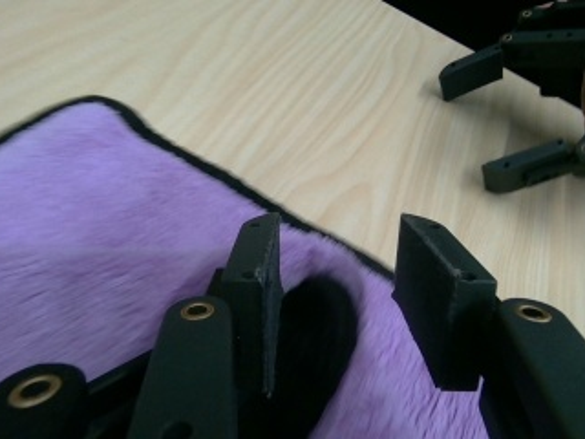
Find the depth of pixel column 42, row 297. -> 0.128 m
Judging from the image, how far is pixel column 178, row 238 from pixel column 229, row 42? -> 0.147 m
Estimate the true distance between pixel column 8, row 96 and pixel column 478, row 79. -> 0.262 m
